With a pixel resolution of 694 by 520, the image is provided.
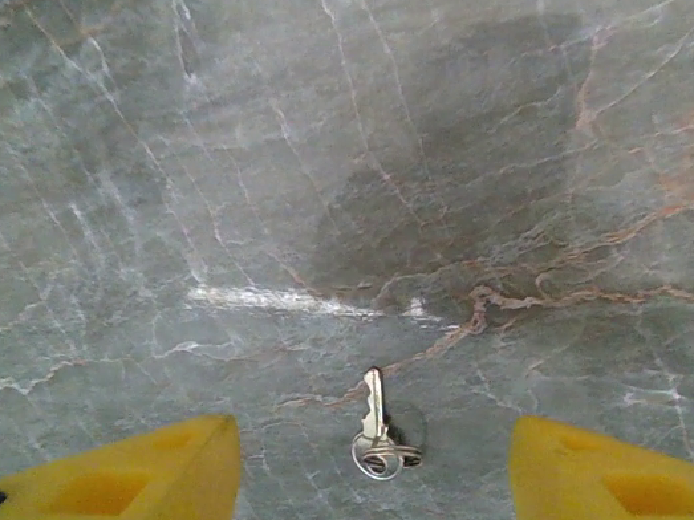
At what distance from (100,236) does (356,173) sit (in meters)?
0.070

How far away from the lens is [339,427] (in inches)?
5.30

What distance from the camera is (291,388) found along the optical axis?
13.4cm

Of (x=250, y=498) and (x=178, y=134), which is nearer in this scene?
(x=178, y=134)

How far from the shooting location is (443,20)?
9.7 cm

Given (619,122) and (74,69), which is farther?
(74,69)

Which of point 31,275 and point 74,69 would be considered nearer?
point 74,69

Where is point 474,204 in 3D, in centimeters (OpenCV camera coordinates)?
(2.7, -1.2, 10.7)

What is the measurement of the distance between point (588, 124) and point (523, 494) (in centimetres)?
6.8

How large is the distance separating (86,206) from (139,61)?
0.130 ft

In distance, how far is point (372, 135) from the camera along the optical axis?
4.25 inches

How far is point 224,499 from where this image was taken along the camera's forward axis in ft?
0.295

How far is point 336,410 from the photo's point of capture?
0.133 meters

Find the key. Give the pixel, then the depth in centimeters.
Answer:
(373,431), 13.1 centimeters

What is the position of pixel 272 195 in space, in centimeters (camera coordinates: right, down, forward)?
(-1.7, -1.5, 11.8)

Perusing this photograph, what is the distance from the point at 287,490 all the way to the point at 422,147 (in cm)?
10.1

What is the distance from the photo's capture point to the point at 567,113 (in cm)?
9.7

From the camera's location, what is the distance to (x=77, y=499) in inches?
2.89
